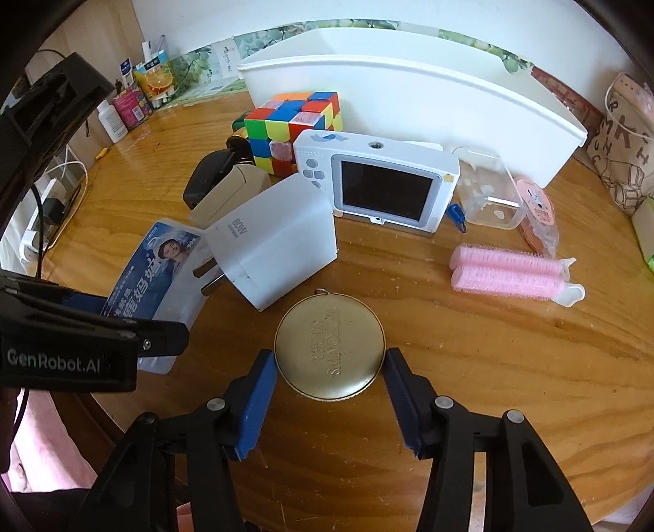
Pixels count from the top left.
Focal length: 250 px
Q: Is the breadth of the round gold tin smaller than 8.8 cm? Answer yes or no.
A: yes
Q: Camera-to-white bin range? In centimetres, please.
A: 13.9 cm
